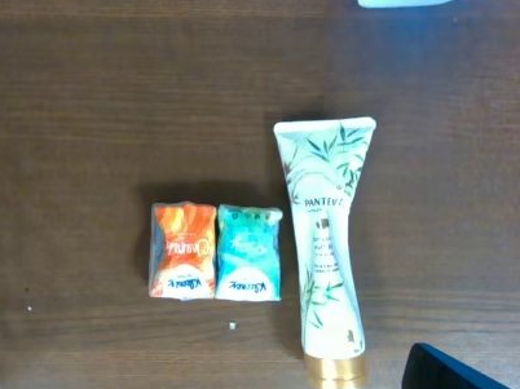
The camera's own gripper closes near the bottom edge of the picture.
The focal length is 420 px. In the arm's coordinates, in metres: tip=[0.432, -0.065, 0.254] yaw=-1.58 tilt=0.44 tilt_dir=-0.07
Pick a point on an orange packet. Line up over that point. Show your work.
Orange packet: at (183, 235)
Where the gripper would land: (190, 259)
Error right in the image: about -0.006 m
Error up in the image: about 0.019 m
Image right, in the arm's axes = (cos(yaw), sin(yaw)) = (cos(-1.58), sin(-1.58)) = (-0.009, -1.000)
Image up, in the arm's axes = (-sin(yaw), cos(yaw)) = (1.000, -0.009)
Move = error right * image right + error up * image up = -0.006 * (-0.009, -1.000) + 0.019 * (1.000, -0.009) = (0.019, 0.006) m
New position = tip + move = (0.432, -0.065) + (0.019, 0.006) = (0.451, -0.059) m
Distance to move = sqrt(0.019^2 + 0.006^2) = 0.01992 m
Lined up before the move (within 0.02 m)? 0.01992 < 0.02, so yes
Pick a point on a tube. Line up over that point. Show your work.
Tube: at (324, 145)
Where the gripper would land: (190, 259)
Error right in the image: about 0.102 m
Error up in the image: about 0.089 m
Image right, in the arm's axes = (cos(yaw), sin(yaw)) = (cos(-1.58), sin(-1.58)) = (-0.009, -1.000)
Image up, in the arm's axes = (-sin(yaw), cos(yaw)) = (1.000, -0.009)
Move = error right * image right + error up * image up = 0.102 * (-0.009, -1.000) + 0.089 * (1.000, -0.009) = (0.088, -0.103) m
New position = tip + move = (0.432, -0.065) + (0.088, -0.103) = (0.520, -0.168) m
Distance to move = sqrt(0.088^2 + (-0.103)^2) = 0.135 m
Lined up before the move (within 0.02 m)? 0.135 >= 0.02, so no
